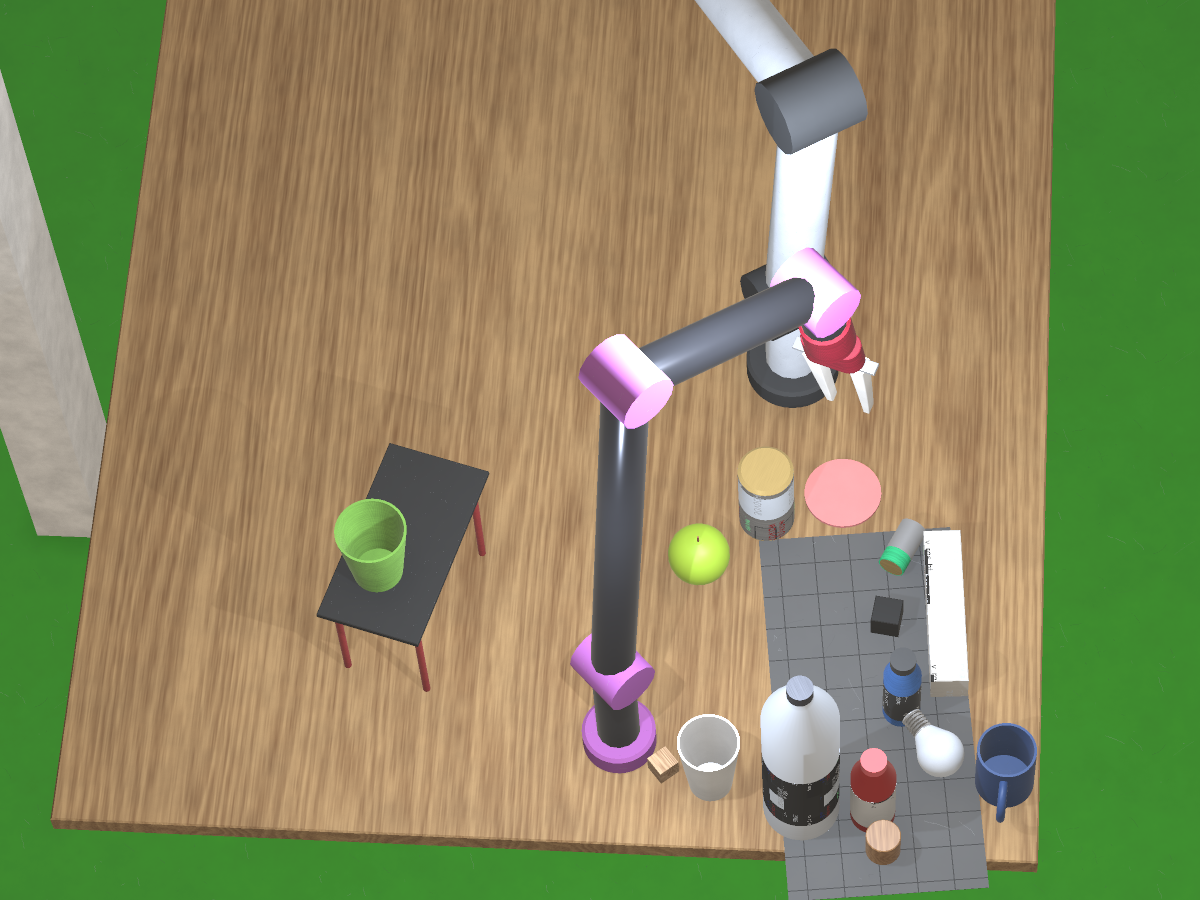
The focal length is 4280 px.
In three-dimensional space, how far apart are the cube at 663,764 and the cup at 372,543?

Somewhere around 1.4 feet.

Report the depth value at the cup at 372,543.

About 16.2 feet.

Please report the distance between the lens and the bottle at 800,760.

Maybe 15.5 feet.

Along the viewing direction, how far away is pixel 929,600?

16.5 feet or so.

